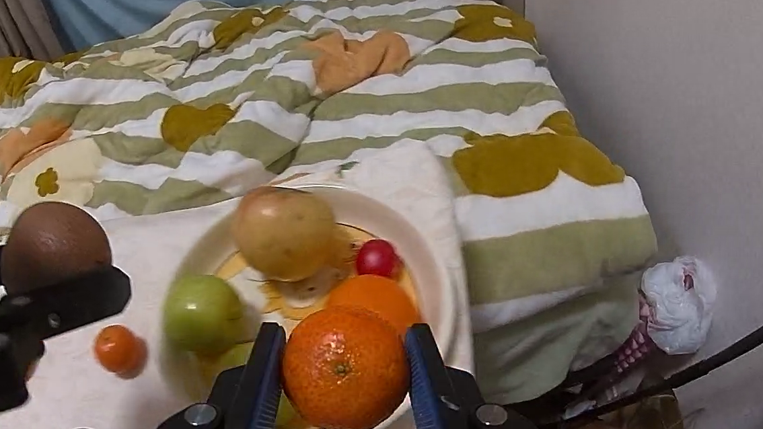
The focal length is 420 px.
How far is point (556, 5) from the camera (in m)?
0.861
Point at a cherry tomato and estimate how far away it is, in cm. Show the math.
Position in the image: (379, 258)
Edge pixels: (356, 255), (400, 260)
Span in the image = sqrt((400 - 356)^2 + (260 - 255)^2) = 44 px
True span: about 3.0 cm
Depth = focal length * true span / span in the image = 420 * 3.0 / 44 = 28.6 cm
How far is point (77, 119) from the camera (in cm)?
84.3
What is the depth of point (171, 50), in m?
0.971
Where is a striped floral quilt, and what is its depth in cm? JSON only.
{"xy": [274, 124], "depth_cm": 67.1}
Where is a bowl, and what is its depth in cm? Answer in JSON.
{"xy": [430, 262], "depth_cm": 26.5}
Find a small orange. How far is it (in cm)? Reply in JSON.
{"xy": [120, 349], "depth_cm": 26.1}
